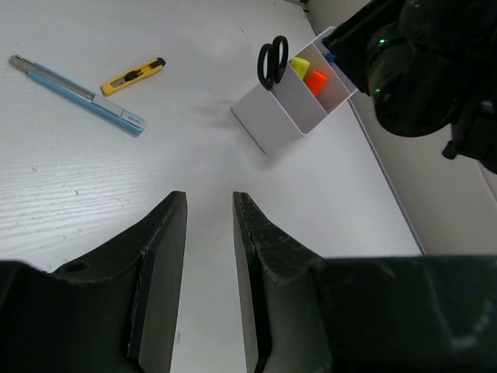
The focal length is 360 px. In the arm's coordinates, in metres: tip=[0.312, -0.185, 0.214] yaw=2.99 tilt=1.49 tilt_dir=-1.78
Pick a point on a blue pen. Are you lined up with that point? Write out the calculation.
Blue pen: at (78, 95)
Where the gripper would land if lowered vertically: (66, 291)
Offset right in the image ≈ -0.034 m, after correcting for the viewing angle (in raw pixels, the point is right of the landing spot)
Offset up in the image ≈ 0.186 m
Image right, in the arm's axes = (cos(yaw), sin(yaw)) = (cos(2.99), sin(2.99)) = (-0.989, 0.151)
Image up, in the arm's axes = (-sin(yaw), cos(yaw)) = (-0.151, -0.989)
Move = offset right × image right + offset up × image up = -0.034 × (-0.989, 0.151) + 0.186 × (-0.151, -0.989) = (0.006, -0.189) m
Goal = tip + move = (0.312, -0.185) + (0.006, -0.189) = (0.318, -0.374) m
Distance to move = √(0.006² + (-0.189)²) = 0.189 m
Lined up (within 0.02 m)? 0.189 ≥ 0.02, so no
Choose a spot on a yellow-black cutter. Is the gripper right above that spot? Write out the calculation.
Yellow-black cutter: at (132, 75)
Where the gripper would land if lowered vertically: (66, 291)
Offset right in the image ≈ 0.016 m
Offset up in the image ≈ 0.242 m
Image right, in the arm's axes = (cos(yaw), sin(yaw)) = (cos(2.99), sin(2.99)) = (-0.989, 0.151)
Image up, in the arm's axes = (-sin(yaw), cos(yaw)) = (-0.151, -0.989)
Move = offset right × image right + offset up × image up = 0.016 × (-0.989, 0.151) + 0.242 × (-0.151, -0.989) = (-0.052, -0.237) m
Goal = tip + move = (0.312, -0.185) + (-0.052, -0.237) = (0.260, -0.422) m
Distance to move = √((-0.052)² + (-0.237)²) = 0.243 m
Lined up (within 0.02 m)? 0.243 ≥ 0.02, so no
